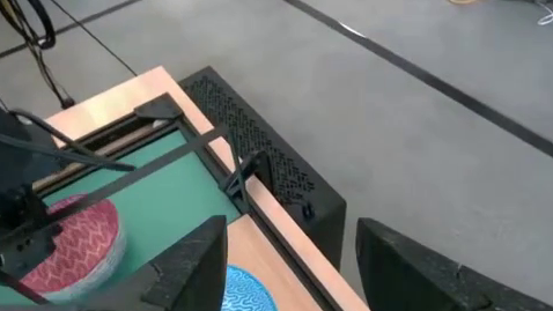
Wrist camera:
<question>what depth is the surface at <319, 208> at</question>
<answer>Around 0.747 m.</answer>
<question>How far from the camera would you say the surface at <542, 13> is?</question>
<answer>Around 2.112 m.</answer>
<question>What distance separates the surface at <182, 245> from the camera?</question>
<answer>Around 0.081 m.</answer>
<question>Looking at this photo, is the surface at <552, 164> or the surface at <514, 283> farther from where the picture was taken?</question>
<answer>The surface at <552, 164>.</answer>
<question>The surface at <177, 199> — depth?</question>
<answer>Around 0.482 m.</answer>
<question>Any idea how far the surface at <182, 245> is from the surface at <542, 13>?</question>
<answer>Around 2.630 m.</answer>
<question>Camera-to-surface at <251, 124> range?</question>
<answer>Around 0.904 m.</answer>
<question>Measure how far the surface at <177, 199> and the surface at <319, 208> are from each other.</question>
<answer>Around 0.345 m.</answer>
